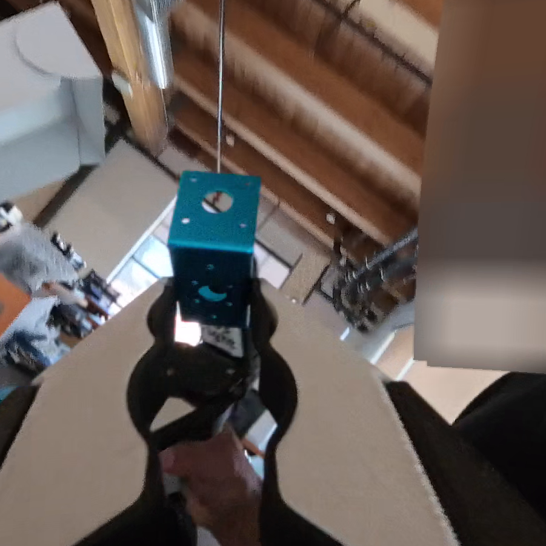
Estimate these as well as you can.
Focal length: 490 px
> Which lies at the greater depth: the point at x=392, y=87 or the point at x=154, y=425?
point at x=392, y=87
> Please estimate how far the point at x=154, y=425 lies from the point at x=392, y=87. Answer in cm. Leave out the unit.
406.4
> What distance separates the point at x=89, y=376 from the camera? Answer in cm. Leave out the unit.
9.0
> Tell me the distance from the viewpoint to the point at x=316, y=99. Answer in cm. Leave out the unit.
413.6
> Is it the case that the point at x=190, y=395 is closer to the camera than the point at x=371, y=90?
yes
> How far is the point at x=421, y=532 from the point at x=89, y=376? Answer in cm. Leave out the unit.
6.3
> Along the viewing direction, how far away is the point at x=421, y=532? Answer in cm. Leave out the unit.
6.6
> How far is the point at x=371, y=90 away from the point at x=316, y=99? Answer in cm. Leave out the unit.
42.3
